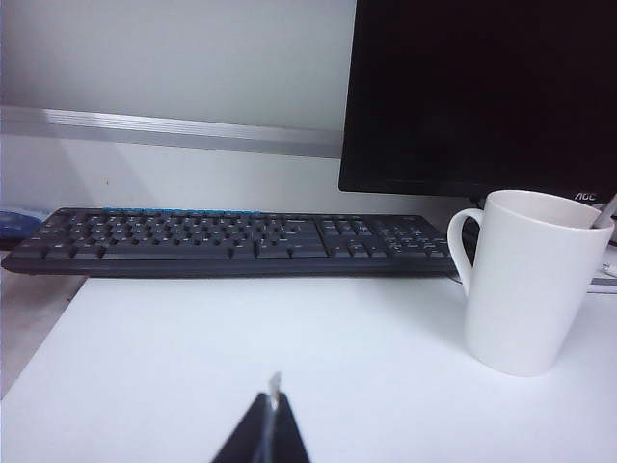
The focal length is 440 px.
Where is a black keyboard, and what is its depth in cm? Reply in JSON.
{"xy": [232, 240], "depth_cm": 44.5}
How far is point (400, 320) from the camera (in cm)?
38.3
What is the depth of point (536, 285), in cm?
29.9
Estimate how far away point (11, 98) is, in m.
0.569
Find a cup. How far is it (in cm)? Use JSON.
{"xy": [525, 285], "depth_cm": 30.2}
